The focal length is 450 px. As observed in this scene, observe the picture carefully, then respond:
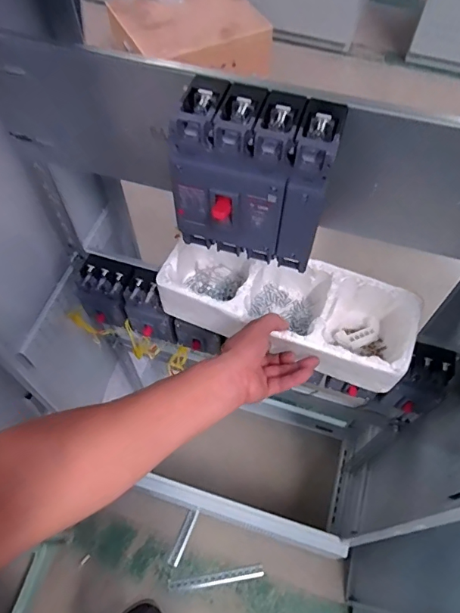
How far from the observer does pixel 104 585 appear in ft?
4.203

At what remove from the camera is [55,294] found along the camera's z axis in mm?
771

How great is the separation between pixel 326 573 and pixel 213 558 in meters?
0.318

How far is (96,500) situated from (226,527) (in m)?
1.043

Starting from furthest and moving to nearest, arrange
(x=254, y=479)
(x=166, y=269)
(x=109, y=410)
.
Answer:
(x=254, y=479) > (x=166, y=269) > (x=109, y=410)

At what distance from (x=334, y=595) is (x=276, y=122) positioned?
4.296 ft

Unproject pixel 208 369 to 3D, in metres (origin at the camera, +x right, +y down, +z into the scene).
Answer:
(-0.022, 0.066, 0.473)

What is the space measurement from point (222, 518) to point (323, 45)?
237.5cm

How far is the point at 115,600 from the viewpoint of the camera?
126.7 cm

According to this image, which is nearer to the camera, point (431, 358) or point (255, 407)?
point (431, 358)

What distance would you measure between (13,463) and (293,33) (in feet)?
8.568

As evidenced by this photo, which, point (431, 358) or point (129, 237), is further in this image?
point (129, 237)

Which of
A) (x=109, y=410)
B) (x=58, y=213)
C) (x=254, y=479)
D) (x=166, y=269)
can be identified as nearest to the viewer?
(x=109, y=410)

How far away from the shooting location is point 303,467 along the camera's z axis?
4.718 feet

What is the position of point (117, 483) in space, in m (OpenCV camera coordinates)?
(-0.101, 0.158, 0.408)

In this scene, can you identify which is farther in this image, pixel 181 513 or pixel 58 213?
pixel 181 513

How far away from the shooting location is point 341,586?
125.7cm

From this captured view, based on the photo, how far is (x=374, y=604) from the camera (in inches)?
46.26

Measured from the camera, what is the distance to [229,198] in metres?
0.421

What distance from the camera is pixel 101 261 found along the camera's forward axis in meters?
0.721

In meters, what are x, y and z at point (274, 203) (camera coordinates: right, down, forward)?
(0.040, -0.092, 0.410)

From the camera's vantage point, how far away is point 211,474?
1.421m

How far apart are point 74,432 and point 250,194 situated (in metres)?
0.262
